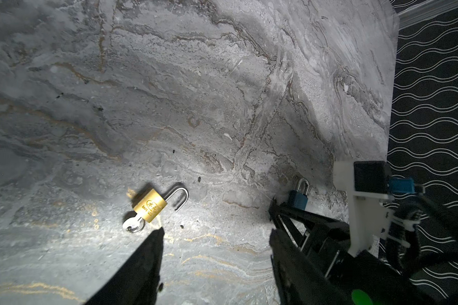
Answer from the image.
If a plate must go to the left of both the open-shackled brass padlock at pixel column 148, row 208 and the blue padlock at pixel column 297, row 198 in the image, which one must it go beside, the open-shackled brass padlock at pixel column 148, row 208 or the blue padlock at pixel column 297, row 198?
The open-shackled brass padlock
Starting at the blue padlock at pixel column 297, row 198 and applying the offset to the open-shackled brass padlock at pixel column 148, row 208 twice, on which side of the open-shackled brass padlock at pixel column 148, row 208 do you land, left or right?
Left
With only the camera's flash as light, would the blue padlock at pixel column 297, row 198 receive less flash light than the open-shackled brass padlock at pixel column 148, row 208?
Yes
